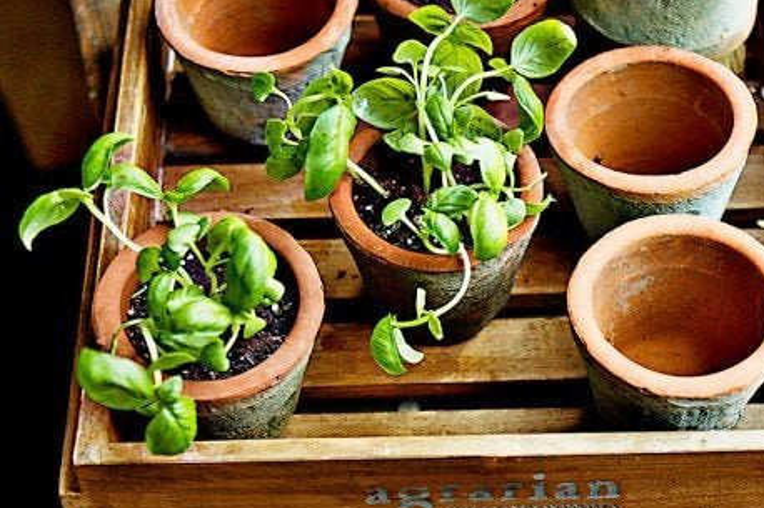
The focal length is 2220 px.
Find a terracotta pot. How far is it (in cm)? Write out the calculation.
Location: (247, 388)
Edge pixels: (107, 267), (301, 382)
Apparent size = sqrt((301 - 107)^2 + (382 - 267)^2) = 226 px
Actual size: about 10.0 cm
Distance = focal length * actual size / apparent size = 2220 * 10.0 / 226 = 98.2 cm
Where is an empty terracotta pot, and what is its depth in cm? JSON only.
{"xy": [679, 322], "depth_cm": 103.8}
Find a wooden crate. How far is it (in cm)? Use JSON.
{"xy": [527, 360], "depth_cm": 105.1}
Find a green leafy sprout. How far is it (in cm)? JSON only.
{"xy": [431, 134], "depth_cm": 100.9}
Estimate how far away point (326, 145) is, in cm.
95.8
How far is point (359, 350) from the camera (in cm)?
105.3
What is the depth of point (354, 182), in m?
1.03
